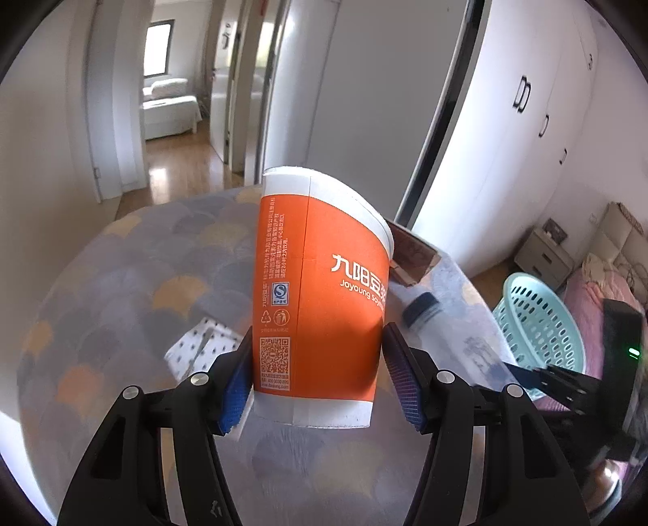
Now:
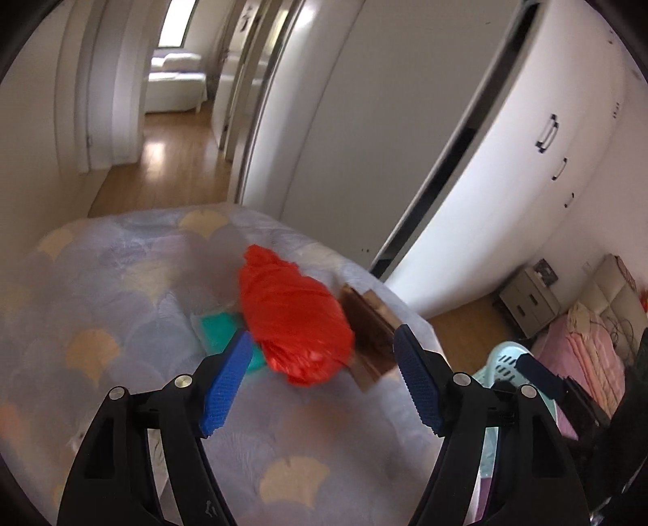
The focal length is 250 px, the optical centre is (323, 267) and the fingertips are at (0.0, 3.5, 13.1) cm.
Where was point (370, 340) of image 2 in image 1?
[405, 256]
